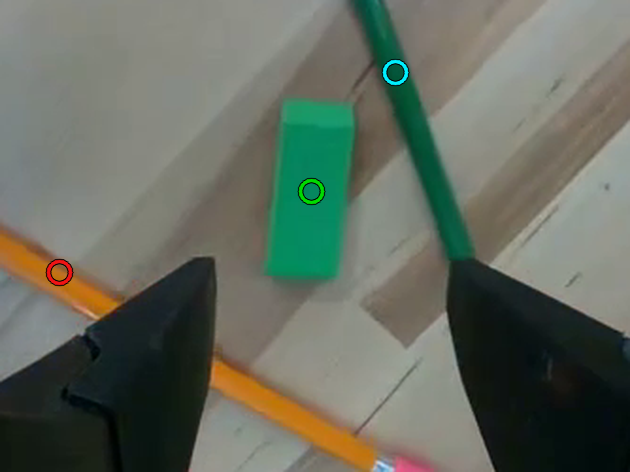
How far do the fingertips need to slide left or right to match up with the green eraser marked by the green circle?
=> 0.004 metres to the left
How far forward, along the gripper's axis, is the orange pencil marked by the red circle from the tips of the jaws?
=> About 0.052 metres
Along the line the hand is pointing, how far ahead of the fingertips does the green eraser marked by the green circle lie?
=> About 0.060 metres
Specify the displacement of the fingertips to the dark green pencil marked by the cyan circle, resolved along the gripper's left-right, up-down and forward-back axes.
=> 0.019 metres to the right, 0.026 metres up, 0.072 metres forward
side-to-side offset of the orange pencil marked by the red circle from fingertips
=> 0.073 metres to the left
